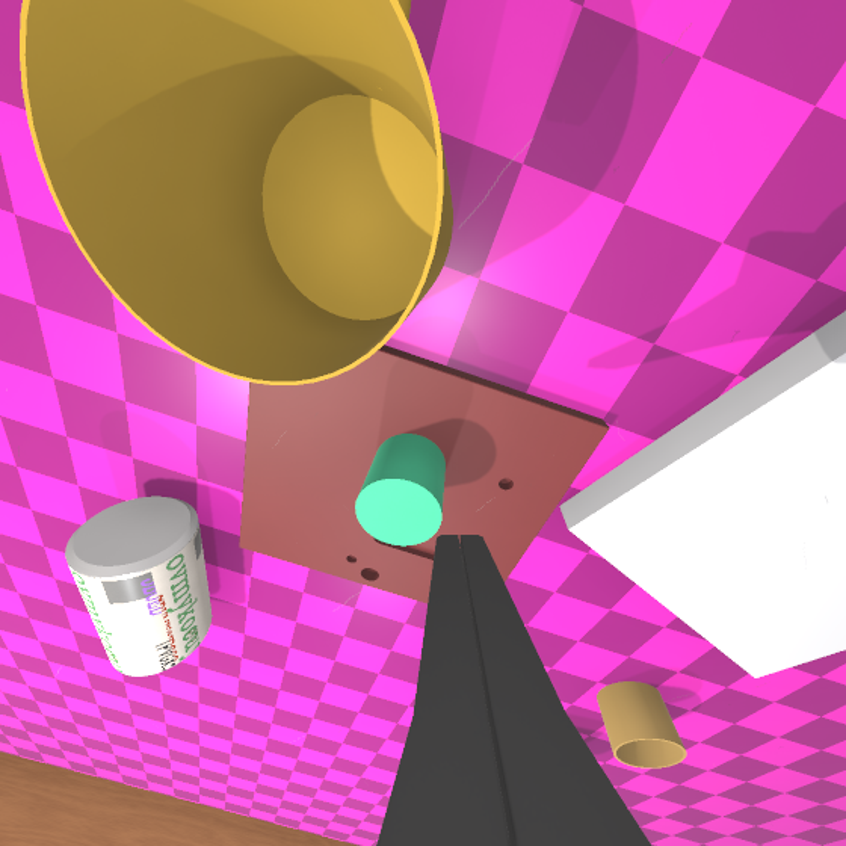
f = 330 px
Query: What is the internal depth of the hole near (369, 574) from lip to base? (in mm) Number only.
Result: 8
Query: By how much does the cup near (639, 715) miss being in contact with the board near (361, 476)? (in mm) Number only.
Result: 154
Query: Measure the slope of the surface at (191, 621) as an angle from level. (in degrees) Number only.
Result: 78
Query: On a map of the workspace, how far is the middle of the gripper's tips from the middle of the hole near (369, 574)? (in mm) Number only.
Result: 146
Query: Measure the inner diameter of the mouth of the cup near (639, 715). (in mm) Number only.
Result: 50
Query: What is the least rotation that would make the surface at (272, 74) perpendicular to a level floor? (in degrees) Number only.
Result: 0
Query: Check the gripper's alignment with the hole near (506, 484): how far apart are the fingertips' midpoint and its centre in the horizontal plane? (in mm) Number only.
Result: 52
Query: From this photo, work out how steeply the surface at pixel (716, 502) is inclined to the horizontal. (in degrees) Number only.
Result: 0
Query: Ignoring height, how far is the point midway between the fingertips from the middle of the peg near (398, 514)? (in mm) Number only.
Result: 43
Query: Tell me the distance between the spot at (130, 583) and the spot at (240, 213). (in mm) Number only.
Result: 216
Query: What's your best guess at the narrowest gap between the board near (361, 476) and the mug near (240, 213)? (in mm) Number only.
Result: 7
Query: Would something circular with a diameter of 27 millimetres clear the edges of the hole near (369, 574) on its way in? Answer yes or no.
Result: no
